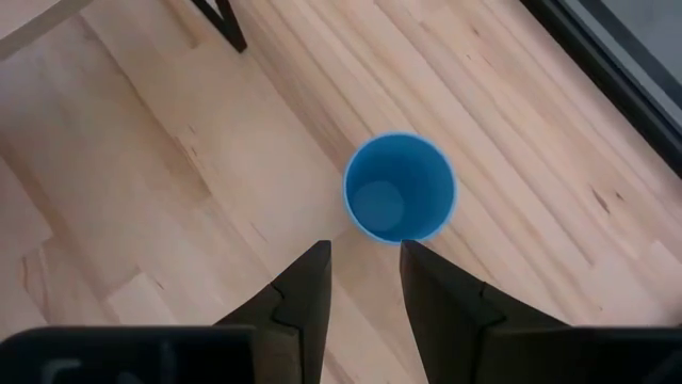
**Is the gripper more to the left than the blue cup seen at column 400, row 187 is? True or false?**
true

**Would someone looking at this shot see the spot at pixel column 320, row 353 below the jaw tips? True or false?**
true

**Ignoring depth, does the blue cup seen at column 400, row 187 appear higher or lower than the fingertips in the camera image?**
higher

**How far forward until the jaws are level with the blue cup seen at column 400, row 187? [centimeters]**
21.9 cm

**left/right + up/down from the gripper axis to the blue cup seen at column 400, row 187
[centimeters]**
right by 4.9 cm / down by 5.5 cm

